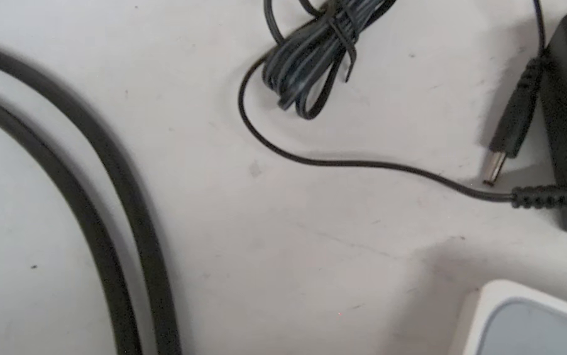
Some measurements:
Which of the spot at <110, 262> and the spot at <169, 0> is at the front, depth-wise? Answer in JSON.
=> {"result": "spot at <110, 262>"}
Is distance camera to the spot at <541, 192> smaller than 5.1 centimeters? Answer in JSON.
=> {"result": false}
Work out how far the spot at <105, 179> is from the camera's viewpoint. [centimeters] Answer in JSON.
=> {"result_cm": 13.9}
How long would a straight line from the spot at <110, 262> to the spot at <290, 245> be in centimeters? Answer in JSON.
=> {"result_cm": 5.1}
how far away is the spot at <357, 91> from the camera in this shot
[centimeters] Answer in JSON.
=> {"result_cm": 12.9}
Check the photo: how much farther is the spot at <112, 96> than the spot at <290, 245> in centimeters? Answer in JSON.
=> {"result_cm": 2.8}
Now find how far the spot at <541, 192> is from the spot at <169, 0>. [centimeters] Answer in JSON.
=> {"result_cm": 13.0}
